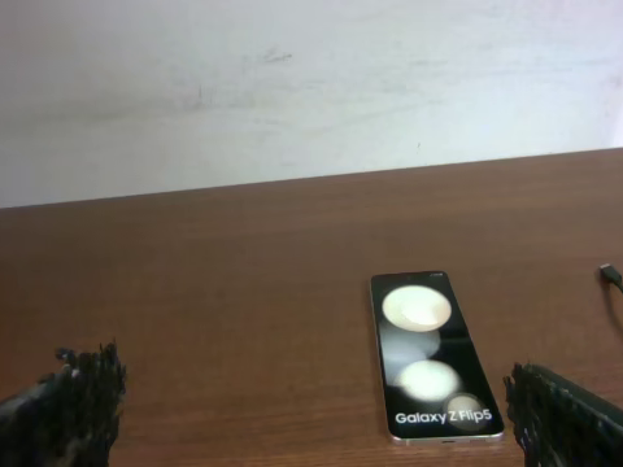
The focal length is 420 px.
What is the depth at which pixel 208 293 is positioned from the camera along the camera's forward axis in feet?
1.341

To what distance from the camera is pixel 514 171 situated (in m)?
0.564

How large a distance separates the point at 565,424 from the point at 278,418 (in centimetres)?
23.5

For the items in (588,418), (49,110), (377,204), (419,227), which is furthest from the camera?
(49,110)

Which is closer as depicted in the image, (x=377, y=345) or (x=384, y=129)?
(x=377, y=345)

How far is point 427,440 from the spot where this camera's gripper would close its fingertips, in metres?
0.195

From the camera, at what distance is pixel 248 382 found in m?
0.311

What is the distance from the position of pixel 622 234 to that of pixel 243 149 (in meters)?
0.469

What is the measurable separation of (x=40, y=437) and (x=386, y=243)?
0.400 metres

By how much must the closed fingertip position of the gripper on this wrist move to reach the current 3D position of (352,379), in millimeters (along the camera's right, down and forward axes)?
(28, 71, 207)

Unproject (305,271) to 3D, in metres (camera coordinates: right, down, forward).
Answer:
(-0.006, 0.038, 0.422)

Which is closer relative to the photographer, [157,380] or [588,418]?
[588,418]

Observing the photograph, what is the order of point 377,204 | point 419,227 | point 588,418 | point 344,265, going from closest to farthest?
point 588,418
point 344,265
point 419,227
point 377,204

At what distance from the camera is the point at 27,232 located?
56.7 cm

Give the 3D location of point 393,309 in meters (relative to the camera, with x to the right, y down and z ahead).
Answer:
(0.070, 0.064, 0.355)

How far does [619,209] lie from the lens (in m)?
0.455

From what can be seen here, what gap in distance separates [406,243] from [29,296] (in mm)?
396

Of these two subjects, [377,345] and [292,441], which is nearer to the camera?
[292,441]

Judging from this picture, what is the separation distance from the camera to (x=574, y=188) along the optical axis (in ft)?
1.662

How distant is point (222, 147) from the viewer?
1.977 feet

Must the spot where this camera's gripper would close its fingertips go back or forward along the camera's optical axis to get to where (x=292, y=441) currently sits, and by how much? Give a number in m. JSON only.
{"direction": "forward", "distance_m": 0.171}

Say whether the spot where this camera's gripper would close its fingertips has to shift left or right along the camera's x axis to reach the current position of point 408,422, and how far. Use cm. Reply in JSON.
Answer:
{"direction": "right", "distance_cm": 5.9}

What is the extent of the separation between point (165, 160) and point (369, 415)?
476 millimetres

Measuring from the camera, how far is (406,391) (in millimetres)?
283

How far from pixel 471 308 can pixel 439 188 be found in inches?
9.21

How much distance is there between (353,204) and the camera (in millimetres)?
533

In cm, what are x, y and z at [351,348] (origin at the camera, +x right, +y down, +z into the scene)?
(3.1, 9.0, 32.8)
